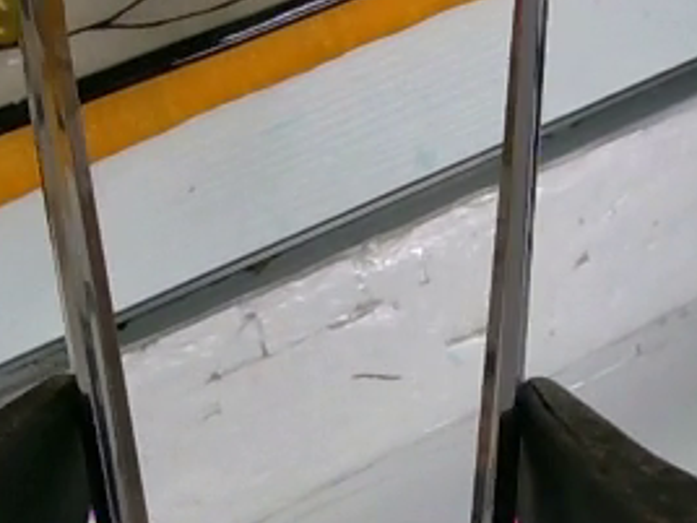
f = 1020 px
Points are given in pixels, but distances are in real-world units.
What distance is there between the spot at (22, 131) and the spot at (412, 14)?

4.2 inches

Taking depth into account, what's the distance between the spot at (144, 402) and the spot at (206, 227)?

2.3 inches

I need to know if the spot at (412, 14) is closer than 5 inches to the camera. Reply YES or NO.

NO

What depth does the camera see the spot at (22, 131) at?

9.4 inches

camera to the spot at (14, 222) distance pls

10.3 inches

Find which of the spot at (555, 118) and the spot at (206, 227) lies farther from the camera.

the spot at (555, 118)

please estimate depth for the spot at (144, 402)

12.0 inches

Please tell me the depth of the spot at (92, 487) as seen from the camera.

5.7 inches

